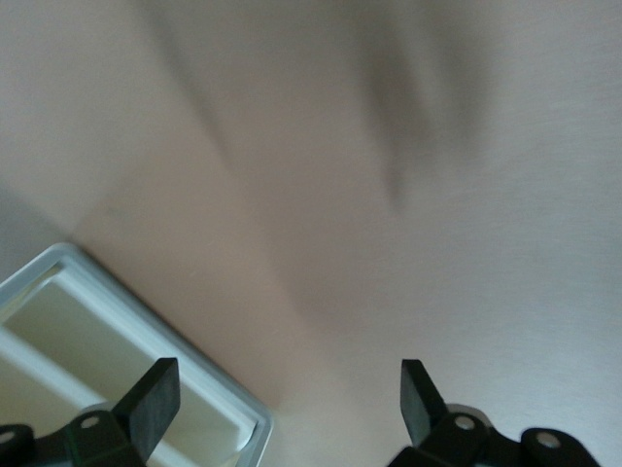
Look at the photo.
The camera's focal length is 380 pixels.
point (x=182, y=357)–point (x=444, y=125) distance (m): 0.327
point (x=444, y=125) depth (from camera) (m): 0.166
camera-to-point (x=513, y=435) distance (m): 0.285
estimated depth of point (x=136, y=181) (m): 0.258
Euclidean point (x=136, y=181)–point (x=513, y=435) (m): 0.335
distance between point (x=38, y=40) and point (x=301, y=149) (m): 0.166
